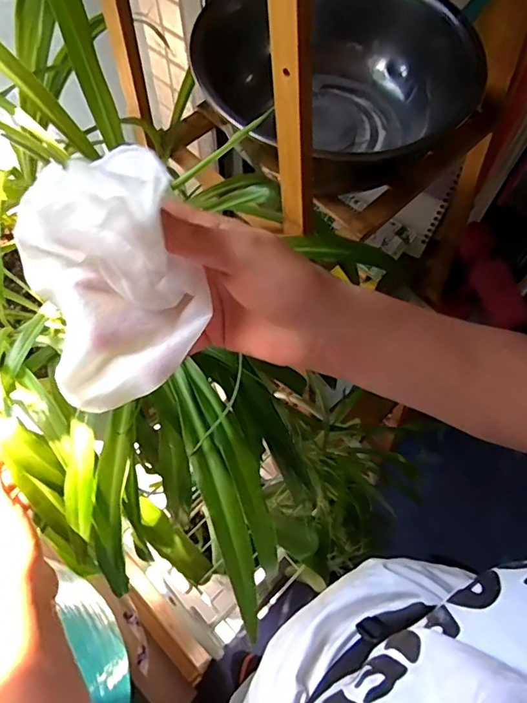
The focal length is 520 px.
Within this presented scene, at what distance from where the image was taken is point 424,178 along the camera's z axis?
503 mm

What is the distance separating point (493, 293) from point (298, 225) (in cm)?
67.2

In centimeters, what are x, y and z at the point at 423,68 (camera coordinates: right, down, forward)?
(15.2, -26.9, 49.0)

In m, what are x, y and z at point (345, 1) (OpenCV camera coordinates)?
(0.082, -0.347, 0.513)

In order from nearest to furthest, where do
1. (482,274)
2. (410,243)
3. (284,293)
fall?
(284,293), (410,243), (482,274)

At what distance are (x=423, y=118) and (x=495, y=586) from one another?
408 millimetres

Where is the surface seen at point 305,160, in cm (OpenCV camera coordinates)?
(2.7, -12.3, 33.4)

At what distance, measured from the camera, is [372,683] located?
260mm

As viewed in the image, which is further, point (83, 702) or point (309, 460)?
point (309, 460)

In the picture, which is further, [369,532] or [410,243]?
[410,243]

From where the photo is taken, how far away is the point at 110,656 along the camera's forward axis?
61.8 cm

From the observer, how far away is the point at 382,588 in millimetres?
395

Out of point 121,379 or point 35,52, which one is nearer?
point 121,379

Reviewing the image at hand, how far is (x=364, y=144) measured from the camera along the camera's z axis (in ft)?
1.67

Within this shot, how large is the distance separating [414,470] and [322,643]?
0.26m

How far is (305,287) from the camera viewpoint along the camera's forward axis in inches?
10.35

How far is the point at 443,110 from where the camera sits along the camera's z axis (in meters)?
0.47

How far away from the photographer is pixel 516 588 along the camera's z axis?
0.866 feet

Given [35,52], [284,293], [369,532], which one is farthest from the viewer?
[369,532]

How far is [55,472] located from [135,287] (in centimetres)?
18.4

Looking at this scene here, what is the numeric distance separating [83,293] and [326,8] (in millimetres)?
422

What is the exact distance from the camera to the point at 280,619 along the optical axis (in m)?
1.18

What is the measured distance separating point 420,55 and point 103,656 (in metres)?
0.74
